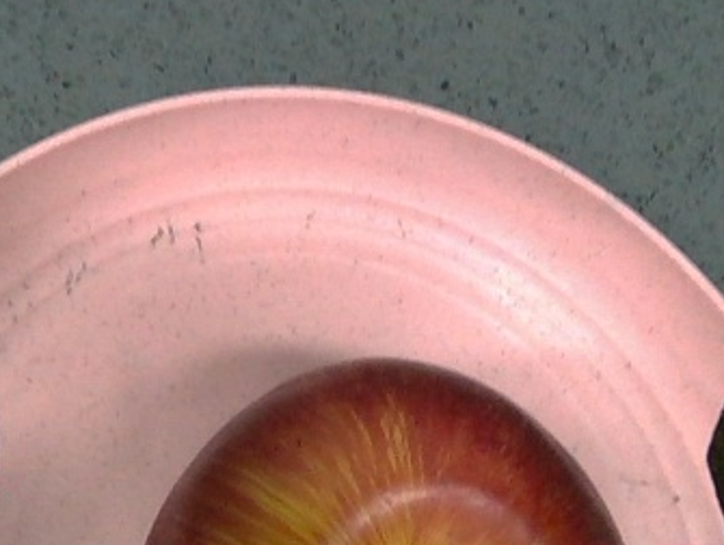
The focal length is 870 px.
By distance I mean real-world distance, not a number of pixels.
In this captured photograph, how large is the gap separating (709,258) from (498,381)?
3.09 inches

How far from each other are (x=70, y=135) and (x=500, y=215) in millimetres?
101

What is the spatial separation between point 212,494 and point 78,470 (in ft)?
0.226

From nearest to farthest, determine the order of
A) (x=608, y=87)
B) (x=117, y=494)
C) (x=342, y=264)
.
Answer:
(x=117, y=494)
(x=342, y=264)
(x=608, y=87)

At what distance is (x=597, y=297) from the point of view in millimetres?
209

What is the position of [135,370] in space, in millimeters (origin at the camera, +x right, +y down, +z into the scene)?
(-50, 22, 187)

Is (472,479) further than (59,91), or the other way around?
(59,91)

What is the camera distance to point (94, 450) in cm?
17.9

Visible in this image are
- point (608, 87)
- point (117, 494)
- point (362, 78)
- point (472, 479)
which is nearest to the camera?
point (472, 479)

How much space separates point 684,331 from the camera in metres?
0.205

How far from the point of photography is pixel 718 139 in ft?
0.861

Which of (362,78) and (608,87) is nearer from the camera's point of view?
(362,78)

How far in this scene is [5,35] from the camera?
0.718ft

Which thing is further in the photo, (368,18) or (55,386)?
(368,18)

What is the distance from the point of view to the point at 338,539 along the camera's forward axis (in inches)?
4.50

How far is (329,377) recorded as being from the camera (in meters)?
0.134

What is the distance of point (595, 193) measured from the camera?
206 mm

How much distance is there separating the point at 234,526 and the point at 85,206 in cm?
9.6

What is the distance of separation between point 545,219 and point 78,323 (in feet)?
0.361

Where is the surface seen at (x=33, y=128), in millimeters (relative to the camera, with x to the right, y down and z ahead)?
(-83, -36, 211)

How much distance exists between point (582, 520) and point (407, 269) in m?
0.095

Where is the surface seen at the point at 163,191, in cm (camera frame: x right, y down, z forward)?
(-4.5, -1.8, 19.3)

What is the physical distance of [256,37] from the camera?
237mm
